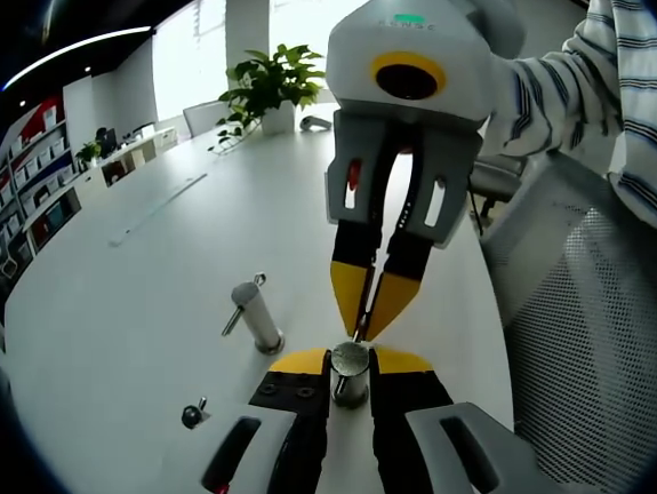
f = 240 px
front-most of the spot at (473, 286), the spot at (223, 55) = spot at (473, 286)
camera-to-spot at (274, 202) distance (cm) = 37.9
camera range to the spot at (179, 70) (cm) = 237.6
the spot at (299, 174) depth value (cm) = 47.2
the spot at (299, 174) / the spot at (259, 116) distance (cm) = 42.5
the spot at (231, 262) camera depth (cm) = 27.2
